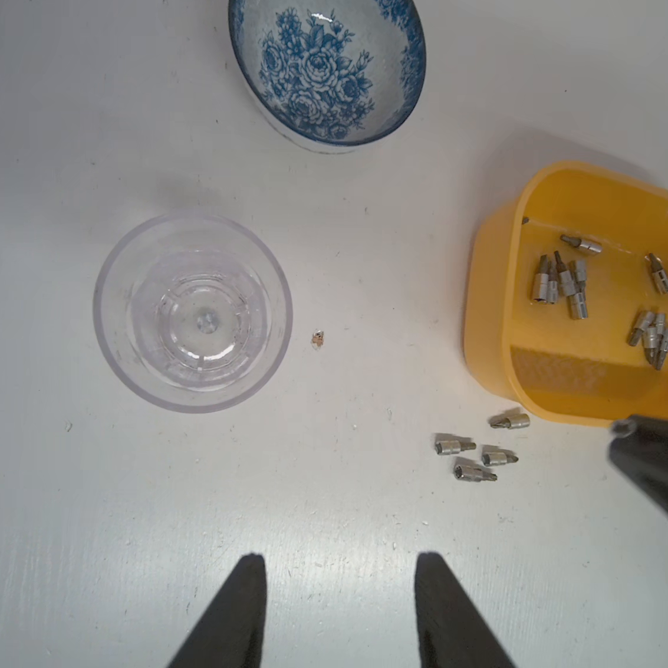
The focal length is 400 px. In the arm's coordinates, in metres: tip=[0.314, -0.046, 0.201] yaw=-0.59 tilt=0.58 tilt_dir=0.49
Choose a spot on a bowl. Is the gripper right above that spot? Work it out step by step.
Bowl: pixel (325, 25)
Spot straight below the gripper: (228, 418)
Offset right in the picture ≈ 0.060 m
Offset up in the picture ≈ 0.246 m
Picture right, in the arm's axes = (cos(yaw), sin(yaw)) = (cos(-0.59), sin(-0.59)) = (0.831, -0.556)
Picture up, in the arm's axes = (-sin(yaw), cos(yaw)) = (0.556, 0.831)
Move = offset right · picture right + offset up · picture up = 0.060 · (0.831, -0.556) + 0.246 · (0.556, 0.831) = (0.187, 0.171) m
Goal = tip + move = (0.314, -0.046) + (0.187, 0.171) = (0.501, 0.125) m
Distance to move = √(0.187² + 0.171²) = 0.253 m
Lined up (within 0.02 m)? 0.253 ≥ 0.02, so no
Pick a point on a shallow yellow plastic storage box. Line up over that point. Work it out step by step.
Shallow yellow plastic storage box: pixel (560, 364)
Spot straight below the gripper: (228, 418)
Offset right in the picture ≈ 0.283 m
Offset up in the picture ≈ 0.029 m
Picture right, in the arm's axes = (cos(yaw), sin(yaw)) = (cos(-0.59), sin(-0.59)) = (0.831, -0.556)
Picture up, in the arm's axes = (-sin(yaw), cos(yaw)) = (0.556, 0.831)
Move = offset right · picture right + offset up · picture up = 0.283 · (0.831, -0.556) + 0.029 · (0.556, 0.831) = (0.251, -0.133) m
Goal = tip + move = (0.314, -0.046) + (0.251, -0.133) = (0.565, -0.179) m
Distance to move = √(0.251² + (-0.133)²) = 0.284 m
Lined up to begin with (within 0.02 m)? 0.284 ≥ 0.02, so no
